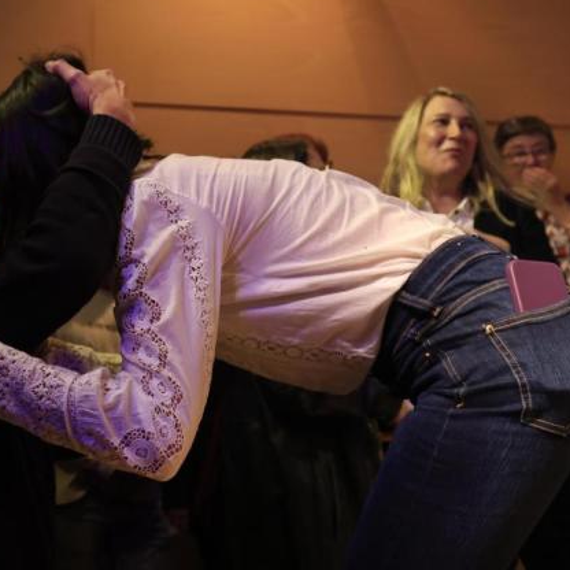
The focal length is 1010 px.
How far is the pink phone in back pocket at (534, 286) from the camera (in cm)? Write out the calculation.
Edge pixels: (509, 286), (567, 286)
Real size ≈ 6.6 cm
Size in pixels = 567 − 509 = 58 px
Depth = focal length × real size ÷ size in pixels = 1010 × 6.6 ÷ 58 = 114.9 cm
